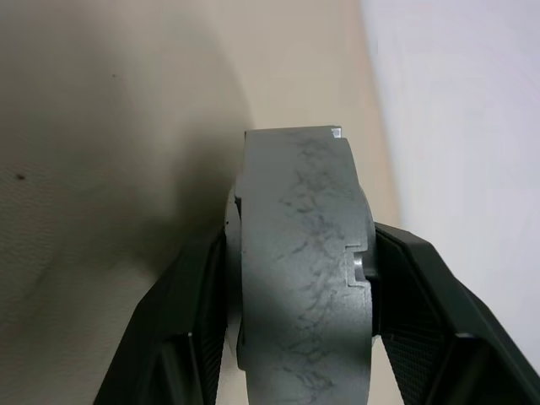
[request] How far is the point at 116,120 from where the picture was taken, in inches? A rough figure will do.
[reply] Approximately 4 in
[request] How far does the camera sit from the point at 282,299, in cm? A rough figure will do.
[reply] Approximately 7 cm
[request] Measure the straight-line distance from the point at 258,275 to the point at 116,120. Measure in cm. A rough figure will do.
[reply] Approximately 6 cm
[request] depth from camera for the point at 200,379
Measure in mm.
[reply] Approximately 62 mm
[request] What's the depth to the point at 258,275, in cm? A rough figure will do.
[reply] Approximately 7 cm
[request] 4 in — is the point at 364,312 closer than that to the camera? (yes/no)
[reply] Yes
